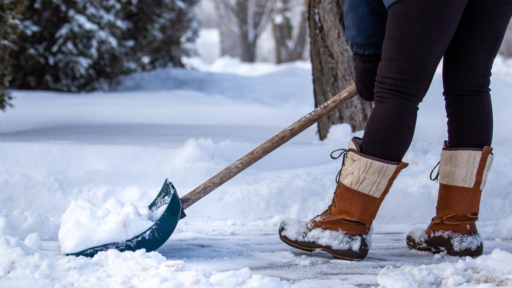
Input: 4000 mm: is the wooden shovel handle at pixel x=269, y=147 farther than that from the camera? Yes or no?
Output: no
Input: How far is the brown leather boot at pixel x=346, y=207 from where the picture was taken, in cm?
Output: Depth: 160.8 cm.
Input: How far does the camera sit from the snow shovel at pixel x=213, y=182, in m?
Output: The depth is 1.674 m.
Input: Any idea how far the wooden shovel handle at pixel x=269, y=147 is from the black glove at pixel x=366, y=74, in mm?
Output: ~357 mm
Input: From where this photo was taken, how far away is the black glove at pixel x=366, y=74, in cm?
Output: Somewhere near 168.0 cm.
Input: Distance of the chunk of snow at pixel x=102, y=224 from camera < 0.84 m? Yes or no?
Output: no
